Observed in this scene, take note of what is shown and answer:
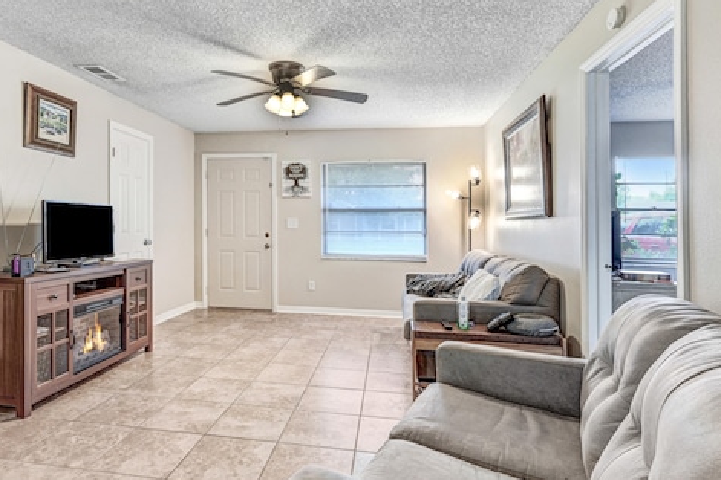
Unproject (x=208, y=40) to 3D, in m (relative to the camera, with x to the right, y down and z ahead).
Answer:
(-1.02, -1.34, 2.80)

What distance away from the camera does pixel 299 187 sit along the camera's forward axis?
18.4 feet

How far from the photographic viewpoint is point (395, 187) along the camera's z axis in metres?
5.63

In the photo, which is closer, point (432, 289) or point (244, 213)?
point (432, 289)

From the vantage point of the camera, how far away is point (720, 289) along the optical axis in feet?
5.47

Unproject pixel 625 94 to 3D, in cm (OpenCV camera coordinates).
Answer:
(246, -138, 434)

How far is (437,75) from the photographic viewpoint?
145 inches

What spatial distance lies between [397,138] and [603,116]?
3.14 meters

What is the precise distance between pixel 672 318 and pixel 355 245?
438cm

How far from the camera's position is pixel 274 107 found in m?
3.40

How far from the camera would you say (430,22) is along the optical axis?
2.69m

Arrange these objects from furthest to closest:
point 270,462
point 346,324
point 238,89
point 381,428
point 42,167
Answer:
point 346,324
point 238,89
point 42,167
point 381,428
point 270,462

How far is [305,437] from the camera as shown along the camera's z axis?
239 centimetres

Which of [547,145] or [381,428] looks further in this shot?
[547,145]

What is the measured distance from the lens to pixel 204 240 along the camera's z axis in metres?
5.70

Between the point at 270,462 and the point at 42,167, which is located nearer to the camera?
the point at 270,462

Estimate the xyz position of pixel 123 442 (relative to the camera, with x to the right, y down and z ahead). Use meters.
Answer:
(-1.26, 1.07, 2.24)

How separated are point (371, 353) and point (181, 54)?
2.90 m

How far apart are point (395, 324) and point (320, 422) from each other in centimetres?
266

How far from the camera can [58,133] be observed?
3.27m

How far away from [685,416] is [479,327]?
2170mm

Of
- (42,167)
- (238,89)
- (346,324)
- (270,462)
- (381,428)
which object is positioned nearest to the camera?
(270,462)

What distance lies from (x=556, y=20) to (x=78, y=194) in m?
3.82
